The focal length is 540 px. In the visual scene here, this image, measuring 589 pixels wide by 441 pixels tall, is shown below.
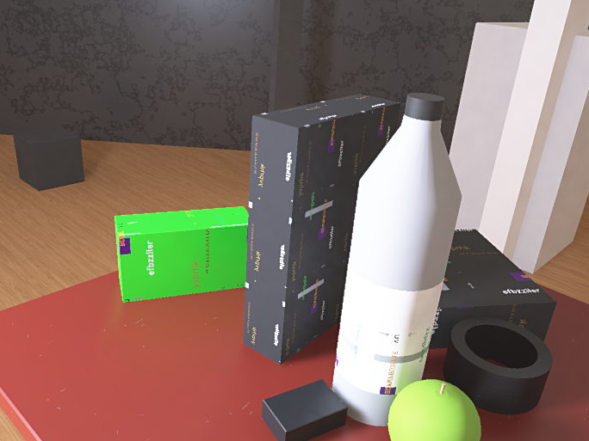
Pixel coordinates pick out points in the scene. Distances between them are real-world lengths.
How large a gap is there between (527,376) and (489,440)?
0.245ft

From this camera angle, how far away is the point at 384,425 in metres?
0.525

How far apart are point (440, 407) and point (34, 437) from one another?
36.2 cm

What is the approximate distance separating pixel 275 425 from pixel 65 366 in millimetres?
238

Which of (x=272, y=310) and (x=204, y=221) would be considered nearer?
(x=272, y=310)

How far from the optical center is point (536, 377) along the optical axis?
1.759 ft

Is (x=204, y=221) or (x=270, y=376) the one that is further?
(x=204, y=221)

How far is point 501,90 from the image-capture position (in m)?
2.529

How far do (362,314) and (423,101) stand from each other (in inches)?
7.55

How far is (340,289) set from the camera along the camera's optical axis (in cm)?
65.4

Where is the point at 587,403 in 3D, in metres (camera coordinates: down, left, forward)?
(0.197, -0.315, 0.575)

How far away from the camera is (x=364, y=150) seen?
59.2 cm

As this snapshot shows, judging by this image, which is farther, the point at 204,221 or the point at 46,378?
the point at 204,221

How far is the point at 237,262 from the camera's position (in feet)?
2.356

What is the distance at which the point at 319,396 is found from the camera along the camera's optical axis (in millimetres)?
523

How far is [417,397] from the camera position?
1.524 feet

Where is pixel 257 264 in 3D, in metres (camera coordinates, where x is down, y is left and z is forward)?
(0.046, 0.040, 0.572)
